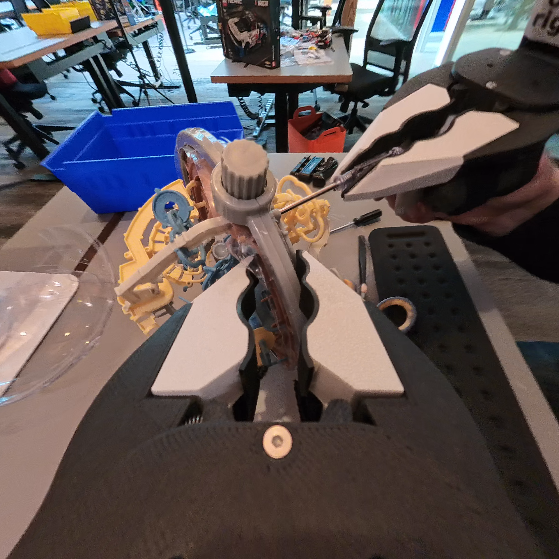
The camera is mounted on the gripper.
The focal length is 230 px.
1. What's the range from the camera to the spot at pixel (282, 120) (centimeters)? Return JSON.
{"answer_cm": 144.1}
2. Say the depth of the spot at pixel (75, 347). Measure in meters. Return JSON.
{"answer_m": 0.289}
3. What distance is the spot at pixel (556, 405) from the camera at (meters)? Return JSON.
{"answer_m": 0.323}
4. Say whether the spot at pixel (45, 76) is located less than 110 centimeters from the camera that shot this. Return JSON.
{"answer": false}
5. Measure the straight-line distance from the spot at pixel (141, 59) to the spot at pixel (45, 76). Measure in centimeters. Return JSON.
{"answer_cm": 219.3}
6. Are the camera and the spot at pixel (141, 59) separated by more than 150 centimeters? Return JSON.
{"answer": true}
